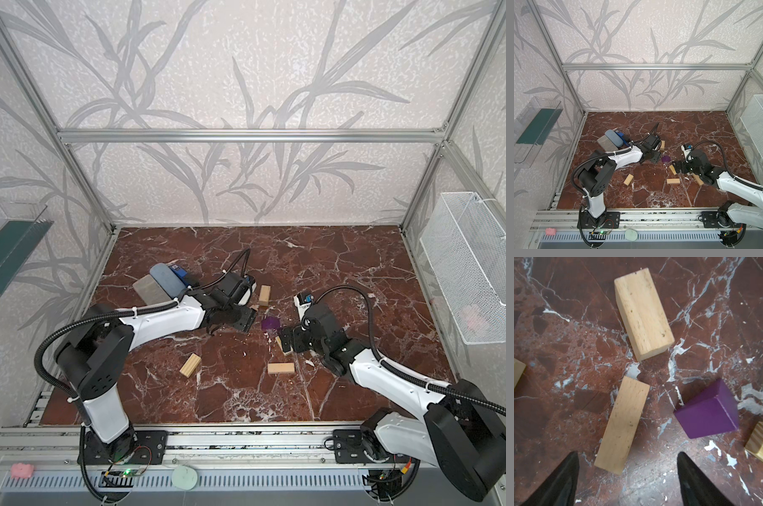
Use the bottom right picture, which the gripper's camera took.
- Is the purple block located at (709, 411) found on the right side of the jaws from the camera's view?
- yes
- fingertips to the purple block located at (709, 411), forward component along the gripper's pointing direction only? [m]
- roughly 0.029 metres
